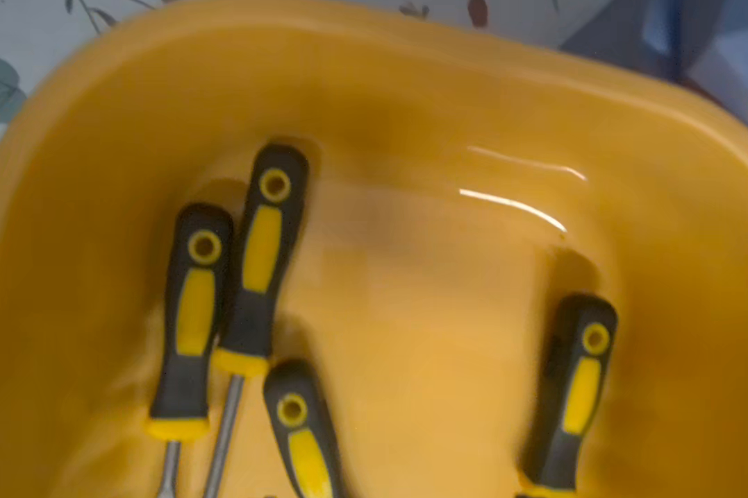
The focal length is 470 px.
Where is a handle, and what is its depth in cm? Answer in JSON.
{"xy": [298, 411], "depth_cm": 13.3}
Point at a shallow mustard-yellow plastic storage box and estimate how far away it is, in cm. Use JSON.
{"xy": [521, 175], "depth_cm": 14.0}
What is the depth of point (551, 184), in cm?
14.1
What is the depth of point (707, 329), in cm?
12.6
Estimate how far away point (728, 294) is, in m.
0.116
